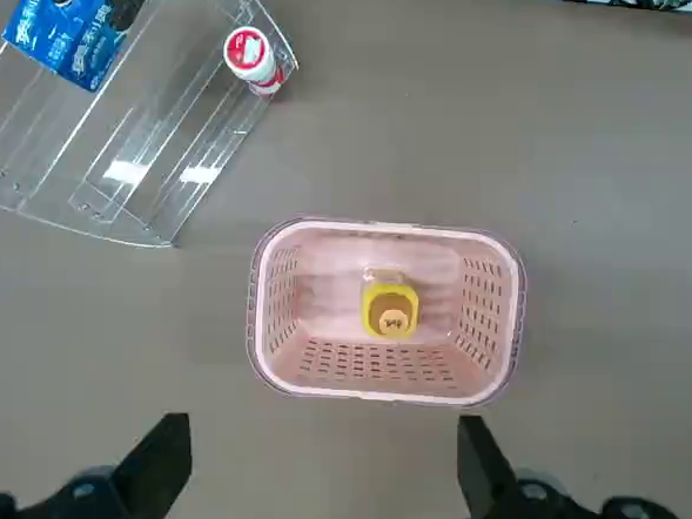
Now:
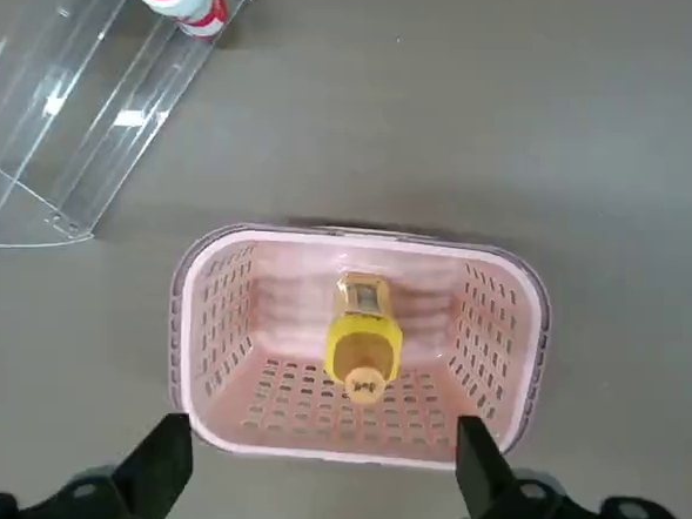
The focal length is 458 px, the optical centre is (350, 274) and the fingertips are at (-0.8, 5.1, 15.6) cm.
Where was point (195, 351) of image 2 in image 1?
[265, 314]
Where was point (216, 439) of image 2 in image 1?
[280, 381]
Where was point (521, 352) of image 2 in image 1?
[506, 310]
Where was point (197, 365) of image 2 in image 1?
[265, 327]
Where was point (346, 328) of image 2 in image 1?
[377, 290]
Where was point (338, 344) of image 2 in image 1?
[372, 301]
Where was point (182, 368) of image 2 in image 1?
[257, 325]
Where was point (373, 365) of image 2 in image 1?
[399, 309]
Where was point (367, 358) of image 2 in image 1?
[394, 306]
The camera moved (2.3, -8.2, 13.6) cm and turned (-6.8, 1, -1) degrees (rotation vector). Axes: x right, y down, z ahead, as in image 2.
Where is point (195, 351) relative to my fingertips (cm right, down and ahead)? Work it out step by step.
Match in image 1: (265, 314)
Lens distortion: small
Without the rotation = (265, 314) rotated by (6.8, -1, 1) degrees = (257, 258)
Shift in y = 258 - 351 = -93 px
Pixels from centre = 258 - 274 = -16 px
Depth = (focal length × move down - pixels from centre × move ahead) / shift = (458 × (-8.2) - (-16) × 13.6) / (-93) = (-3755.6 - (-217.6)) / (-93) = -3538 / (-93) = 38.0 cm
Right of the camera = (x - centre x) × depth / focal length = (195 - 350) × 38.0 / 458 = -12.9 cm
Down from the camera = (y - centre y) × depth / focal length = (351 - 274) × 38.0 / 458 = 6.4 cm
Offset = (right, down, depth) - fingertips = (-12.9, 6.4, 38.0) - (-0.8, 5.1, 15.6) = (-12.1, 1.3, 22.4) cm
Between the fingers? no
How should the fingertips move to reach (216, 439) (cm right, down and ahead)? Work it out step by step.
Match in image 1: (280, 381)
Lens distortion: small
Without the rotation = (280, 381) rotated by (6.8, -1, 1) degrees = (272, 324)
Shift in y = 324 - 439 = -115 px
Pixels from centre = 324 - 274 = 50 px
Depth = (focal length × move down - pixels from centre × move ahead) / shift = (458 × (-8.2) - 50 × 13.6) / (-115) = (-3755.6 - 680) / (-115) = -4435.6 / (-115) = 38.6 cm
Right of the camera ≈ -11.4 cm
Down from the camera ≈ 14.1 cm
Offset = (right, down, depth) - fingertips = (-11.4, 14.1, 38.6) - (-0.8, 5.1, 15.6) = (-10.6, 9.0, 23.0) cm
Between the fingers? no
